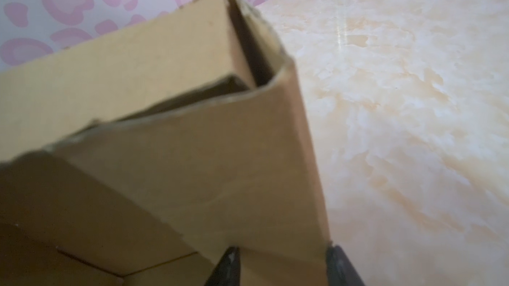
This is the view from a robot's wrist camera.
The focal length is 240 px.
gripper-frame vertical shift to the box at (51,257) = Down 37 mm.
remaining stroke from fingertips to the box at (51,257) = 27 mm.
